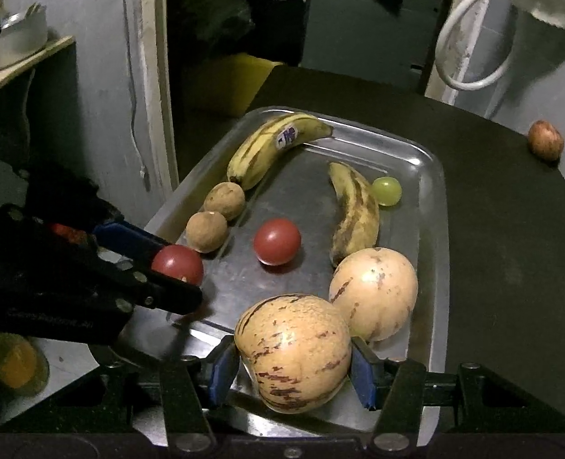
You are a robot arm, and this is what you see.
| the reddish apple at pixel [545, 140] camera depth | 38.7cm |
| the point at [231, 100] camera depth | 172.9cm |
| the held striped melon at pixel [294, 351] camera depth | 11.4cm |
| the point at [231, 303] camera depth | 20.5cm |
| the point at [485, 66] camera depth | 61.4cm |
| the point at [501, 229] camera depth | 28.1cm |
